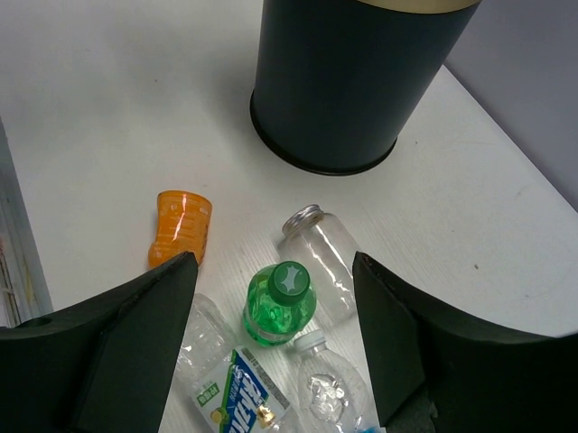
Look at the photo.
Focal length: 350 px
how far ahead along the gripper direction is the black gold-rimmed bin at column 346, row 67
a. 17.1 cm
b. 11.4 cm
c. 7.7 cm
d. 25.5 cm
d
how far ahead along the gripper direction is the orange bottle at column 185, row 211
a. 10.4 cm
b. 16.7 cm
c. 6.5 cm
b
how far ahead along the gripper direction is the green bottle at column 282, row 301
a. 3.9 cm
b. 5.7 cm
a
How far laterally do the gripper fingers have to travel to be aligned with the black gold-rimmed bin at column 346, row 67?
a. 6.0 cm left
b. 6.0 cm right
b
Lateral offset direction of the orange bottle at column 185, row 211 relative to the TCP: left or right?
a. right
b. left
b
